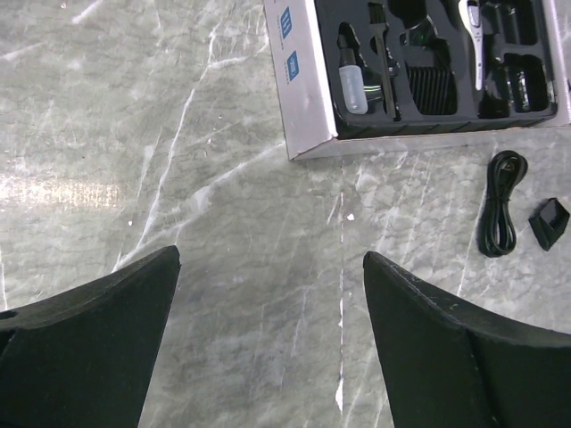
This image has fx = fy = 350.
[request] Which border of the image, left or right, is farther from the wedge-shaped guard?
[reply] left
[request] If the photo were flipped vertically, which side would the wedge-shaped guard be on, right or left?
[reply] right
